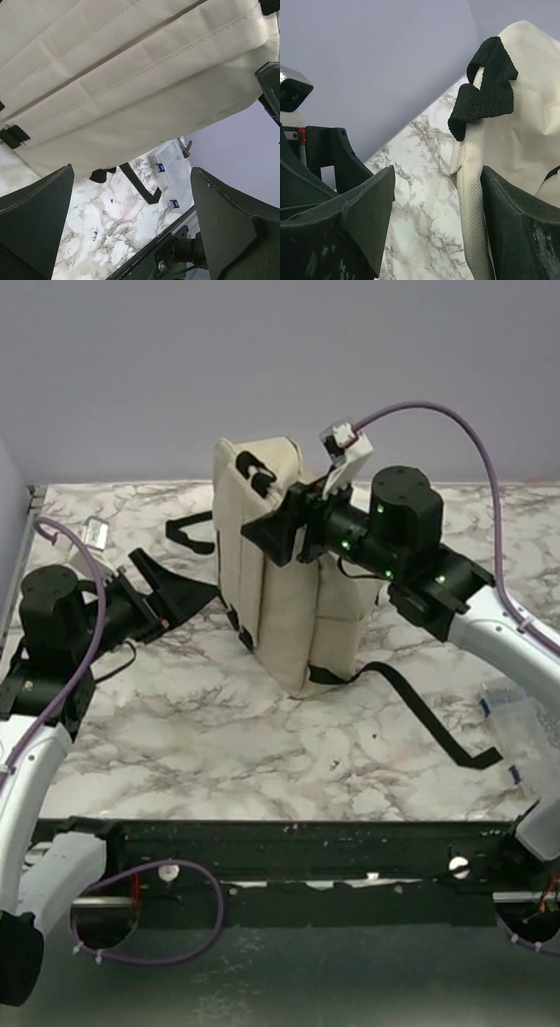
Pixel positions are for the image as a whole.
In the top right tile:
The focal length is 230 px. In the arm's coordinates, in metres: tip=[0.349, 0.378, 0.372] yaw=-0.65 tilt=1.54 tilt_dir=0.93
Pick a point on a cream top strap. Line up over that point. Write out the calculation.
Cream top strap: at (469, 175)
Spot straight below the gripper: (509, 266)
Offset right in the image ≈ 0.024 m (measured in the arm's xy plane; from this camera angle, the point appears left of the landing spot)
Offset up in the image ≈ -0.013 m (measured in the arm's xy plane; from this camera angle, the point appears above the landing spot)
Image right, in the arm's axes = (cos(yaw), sin(yaw)) = (cos(-0.65), sin(-0.65)) = (0.796, -0.605)
Image up, in the arm's axes = (-sin(yaw), cos(yaw)) = (0.605, 0.796)
Move = offset right · image right + offset up · image up = 0.024 · (0.796, -0.605) + (-0.013) · (0.605, 0.796) = (0.011, -0.025) m
Target = tip + move = (0.349, 0.378) + (0.011, -0.025) = (0.360, 0.353) m
Length of the move = √(0.011² + (-0.025)²) = 0.027 m
Already lined up (within 0.02 m)? 0.027 ≥ 0.02, so no
